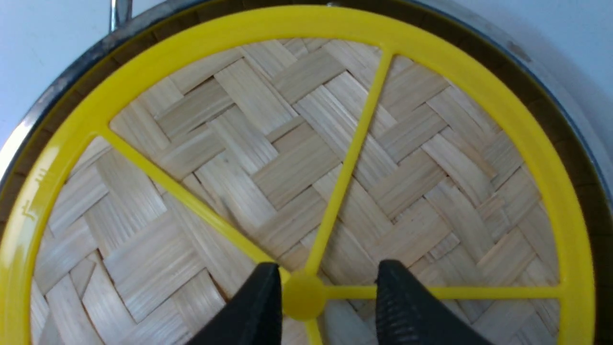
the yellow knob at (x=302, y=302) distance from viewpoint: 14.3 cm
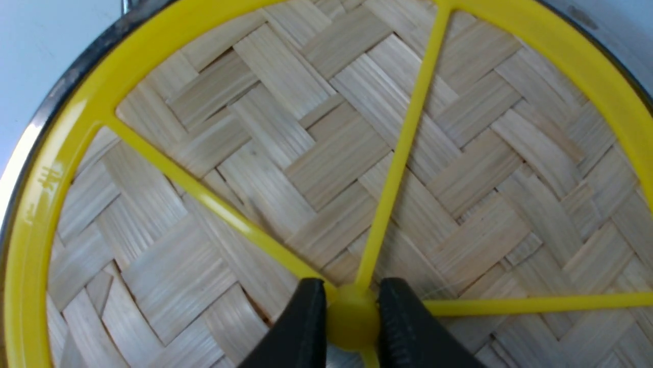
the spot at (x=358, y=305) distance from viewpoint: 10.2 cm
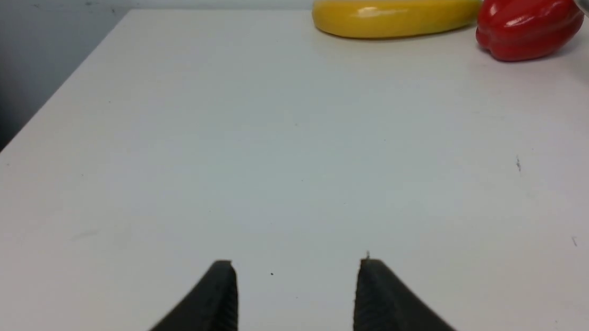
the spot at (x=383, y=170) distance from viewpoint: 33.9 cm
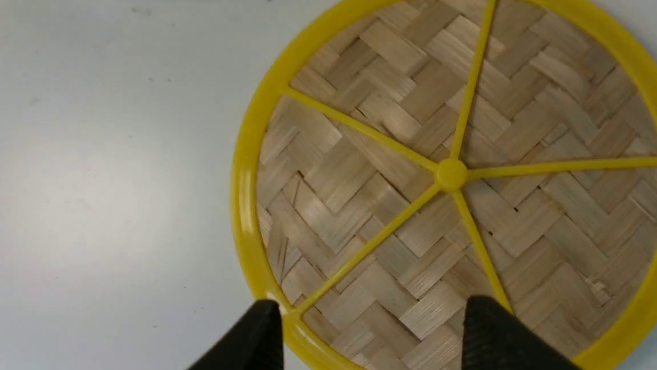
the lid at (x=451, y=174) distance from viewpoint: 23.8 cm
